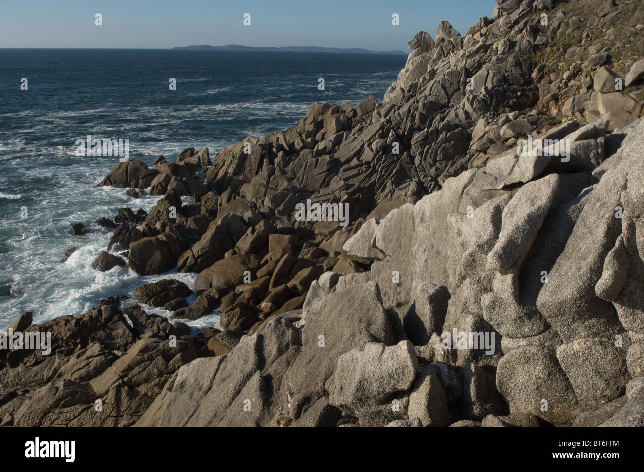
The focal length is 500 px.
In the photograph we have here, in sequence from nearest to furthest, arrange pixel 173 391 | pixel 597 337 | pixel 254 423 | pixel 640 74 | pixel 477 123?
1. pixel 597 337
2. pixel 254 423
3. pixel 173 391
4. pixel 640 74
5. pixel 477 123

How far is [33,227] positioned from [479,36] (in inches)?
1310

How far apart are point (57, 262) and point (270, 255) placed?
38.2 ft

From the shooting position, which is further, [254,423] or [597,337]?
[254,423]

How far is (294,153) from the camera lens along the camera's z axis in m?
32.9

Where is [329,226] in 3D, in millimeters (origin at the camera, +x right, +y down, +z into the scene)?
(380, -484, 26172)

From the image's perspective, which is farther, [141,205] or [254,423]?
[141,205]

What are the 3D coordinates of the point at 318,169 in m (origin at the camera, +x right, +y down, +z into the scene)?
(-0.20, -4.05, 30.09)

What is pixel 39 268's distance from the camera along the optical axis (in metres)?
25.2

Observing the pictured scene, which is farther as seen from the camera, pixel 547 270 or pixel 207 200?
pixel 207 200

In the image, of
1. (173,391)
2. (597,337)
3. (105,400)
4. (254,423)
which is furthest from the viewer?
(105,400)

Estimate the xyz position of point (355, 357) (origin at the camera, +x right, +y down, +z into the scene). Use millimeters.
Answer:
(643, 2348, 9523)

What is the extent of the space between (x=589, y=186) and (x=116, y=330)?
52.4 ft

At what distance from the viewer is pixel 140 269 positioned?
81.2 feet

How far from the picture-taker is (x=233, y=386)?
1116 centimetres

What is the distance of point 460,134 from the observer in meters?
29.4

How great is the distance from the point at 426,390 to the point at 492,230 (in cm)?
357

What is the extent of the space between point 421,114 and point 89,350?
23.0 meters

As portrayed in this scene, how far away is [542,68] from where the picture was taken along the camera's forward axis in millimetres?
31875

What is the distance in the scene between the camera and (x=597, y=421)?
24.5 feet

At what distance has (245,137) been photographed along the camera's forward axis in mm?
50031

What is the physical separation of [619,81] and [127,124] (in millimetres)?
50361

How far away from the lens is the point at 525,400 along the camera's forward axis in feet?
28.7
